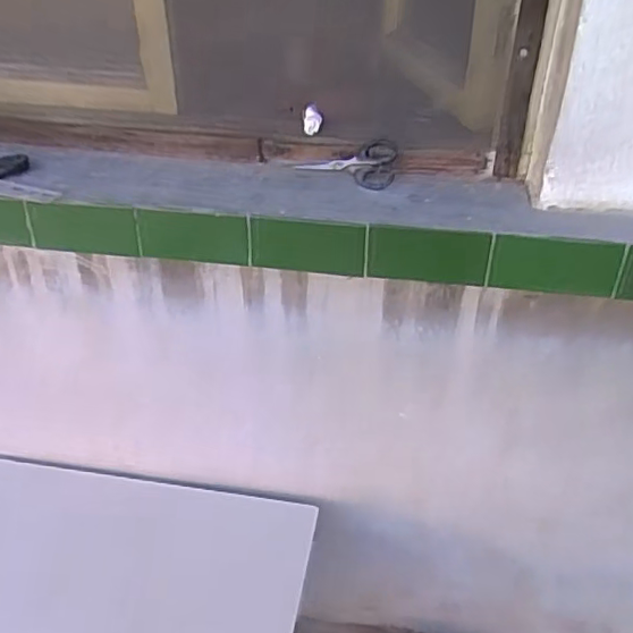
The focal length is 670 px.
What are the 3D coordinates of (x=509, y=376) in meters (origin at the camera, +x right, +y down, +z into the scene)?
(0.299, 0.092, 1.036)

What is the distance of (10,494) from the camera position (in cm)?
143.6

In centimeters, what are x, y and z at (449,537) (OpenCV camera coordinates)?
(26.1, 43.1, 131.2)

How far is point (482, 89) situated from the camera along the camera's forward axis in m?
0.938

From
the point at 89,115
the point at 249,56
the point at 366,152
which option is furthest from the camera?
the point at 249,56

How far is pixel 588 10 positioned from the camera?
712 millimetres

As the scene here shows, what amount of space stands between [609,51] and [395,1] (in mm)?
633

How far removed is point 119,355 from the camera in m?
1.149

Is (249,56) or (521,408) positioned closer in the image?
(521,408)

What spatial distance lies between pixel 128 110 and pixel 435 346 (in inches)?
23.02

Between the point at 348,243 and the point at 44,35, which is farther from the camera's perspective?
the point at 44,35

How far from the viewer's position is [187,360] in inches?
44.51

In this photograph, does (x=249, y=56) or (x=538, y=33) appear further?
(x=249, y=56)

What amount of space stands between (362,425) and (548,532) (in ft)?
1.504

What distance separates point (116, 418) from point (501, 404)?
0.703 m

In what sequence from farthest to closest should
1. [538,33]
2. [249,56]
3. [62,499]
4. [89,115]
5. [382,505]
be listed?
[249,56] → [62,499] → [382,505] → [89,115] → [538,33]

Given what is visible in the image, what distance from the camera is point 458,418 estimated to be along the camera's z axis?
109.1 cm

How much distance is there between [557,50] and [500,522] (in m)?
0.853

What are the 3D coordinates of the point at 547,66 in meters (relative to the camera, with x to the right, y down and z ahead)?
(0.285, -0.309, 0.828)

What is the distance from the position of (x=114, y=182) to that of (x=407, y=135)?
0.773 meters

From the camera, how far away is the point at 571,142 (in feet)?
2.609

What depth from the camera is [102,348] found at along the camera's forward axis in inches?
44.83

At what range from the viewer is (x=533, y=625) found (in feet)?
4.792
